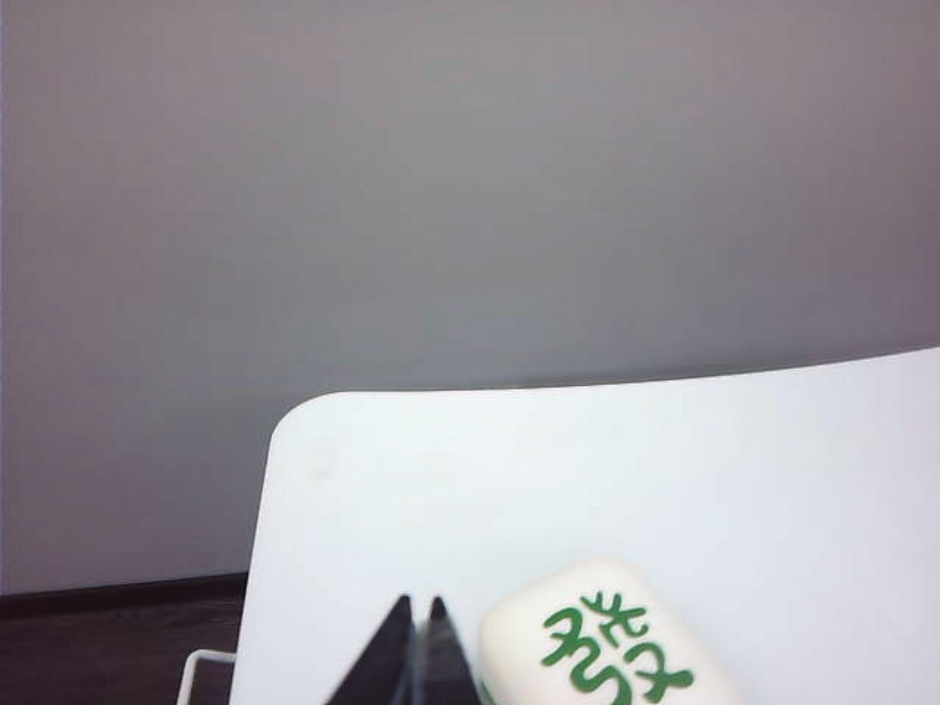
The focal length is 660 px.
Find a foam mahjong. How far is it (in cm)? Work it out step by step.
Position in the image: (610, 652)
Endpoints: (481, 632), (691, 632)
Size in pixels = 691 - 481 = 210 px
True size: about 8.9 cm
Distance = focal length * true size / size in pixels = 660 * 8.9 / 210 = 28.0 cm
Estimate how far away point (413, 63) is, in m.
0.705
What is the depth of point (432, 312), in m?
0.878
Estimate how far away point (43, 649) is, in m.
1.063
